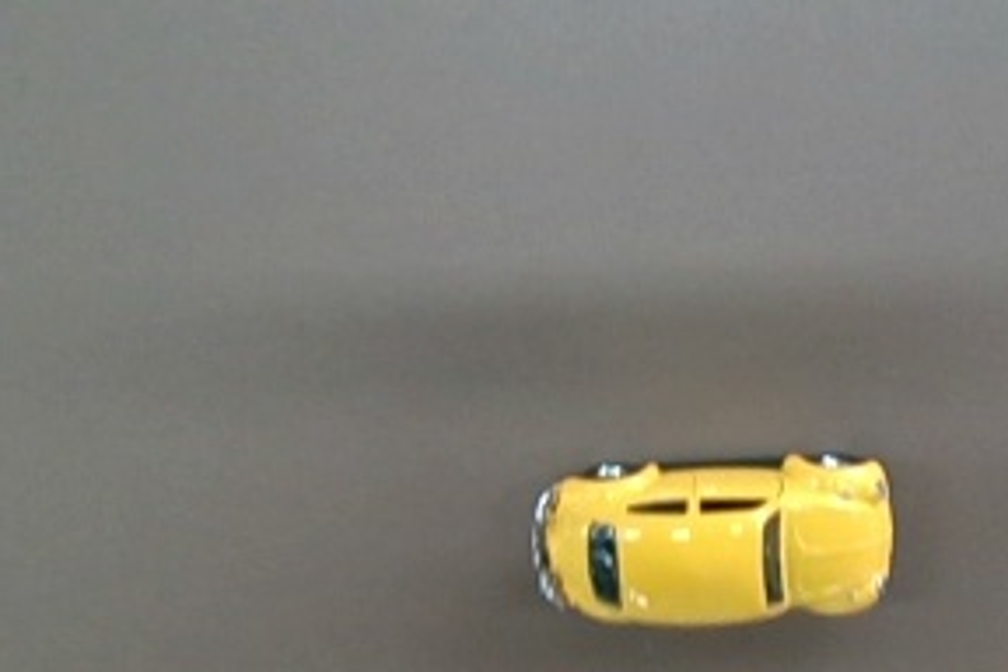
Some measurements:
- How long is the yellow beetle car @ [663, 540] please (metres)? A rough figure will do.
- 0.11 metres
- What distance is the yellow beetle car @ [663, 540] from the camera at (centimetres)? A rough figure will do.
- 39 centimetres
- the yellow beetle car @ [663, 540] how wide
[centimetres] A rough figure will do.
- 5 centimetres
